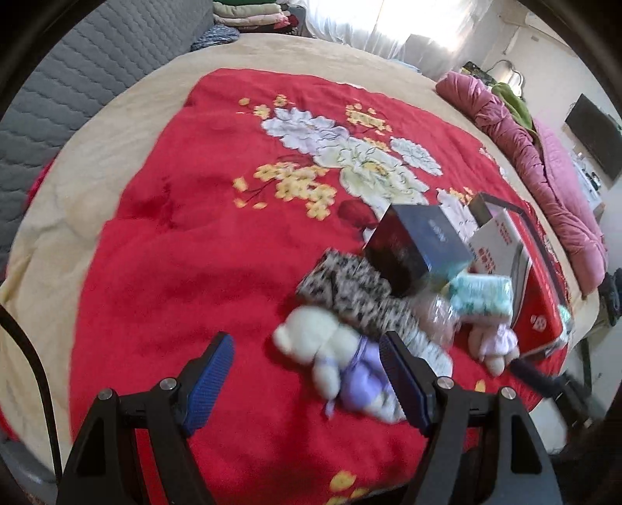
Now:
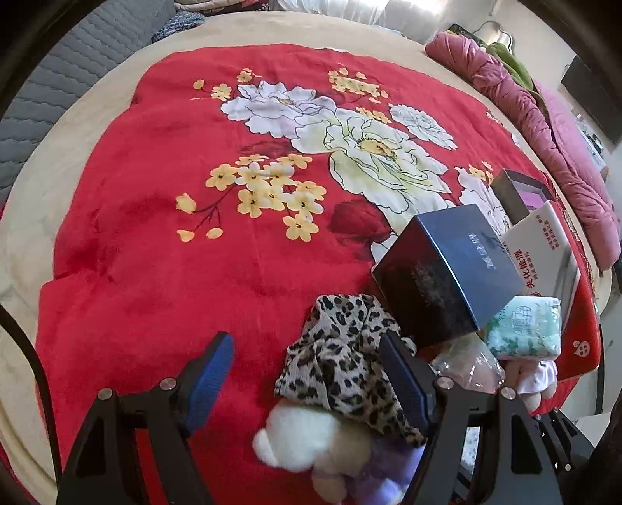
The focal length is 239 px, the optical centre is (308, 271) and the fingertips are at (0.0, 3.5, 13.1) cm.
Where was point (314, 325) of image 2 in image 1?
[322, 264]
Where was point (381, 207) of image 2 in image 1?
[373, 207]
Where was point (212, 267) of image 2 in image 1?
[257, 225]
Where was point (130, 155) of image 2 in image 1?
[192, 144]
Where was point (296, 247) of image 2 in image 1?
[314, 222]
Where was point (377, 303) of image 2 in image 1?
[365, 260]
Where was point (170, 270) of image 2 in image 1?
[227, 222]
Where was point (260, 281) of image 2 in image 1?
[288, 237]
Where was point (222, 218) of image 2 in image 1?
[265, 198]
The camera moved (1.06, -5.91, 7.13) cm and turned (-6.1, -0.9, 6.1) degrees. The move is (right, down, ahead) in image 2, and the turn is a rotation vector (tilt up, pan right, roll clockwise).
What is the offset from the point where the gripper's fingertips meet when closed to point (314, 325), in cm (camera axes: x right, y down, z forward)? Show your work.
Match in image 1: (322, 264)
Lens distortion: small
Corrected for the turn = (322, 264) rotated by (6.1, 0.9, -6.1) degrees = (324, 237)
Shift in y = 237 - 325 = -88 px
Pixels from centre = 237 - 271 = -34 px
Depth = (focal length * move down - pixels from centre * move ahead) / shift = (239 * (-5.91) - (-34) * 7.13) / (-88) = (-1412.49 - (-242.42)) / (-88) = -1170.07 / (-88) = 13.3 cm
Right of the camera = (x - centre x) * depth / focal length = (314 - 308) * 13.3 / 239 = 0.3 cm
Down from the camera = (y - centre y) * depth / focal length = (325 - 271) * 13.3 / 239 = 3.0 cm
From the fingertips = (right, down, depth) - fingertips = (0.3, 3.0, 13.3) - (0.0, 3.5, 13.1) = (0.3, -0.5, 0.2) cm
Between the fingers? yes
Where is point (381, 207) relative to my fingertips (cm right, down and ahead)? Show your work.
Match in image 1: (373, 207)
Lens distortion: small
Corrected for the turn = (373, 207) rotated by (6.1, 0.9, -6.1) degrees = (371, 171)
Shift in y = 171 - 207 = -36 px
Pixels from centre = 171 - 271 = -100 px
Depth = (focal length * move down - pixels from centre * move ahead) / shift = (239 * (-5.91) - (-100) * 7.13) / (-36) = (-1412.49 - (-713)) / (-36) = -699.49 / (-36) = 19.4 cm
Right of the camera ~ 6.3 cm
Down from the camera ~ -5.5 cm
From the fingertips = (right, down, depth) - fingertips = (6.3, -5.5, 19.4) - (0.0, 3.5, 13.1) = (6.3, -9.0, 6.3) cm
Between the fingers? no
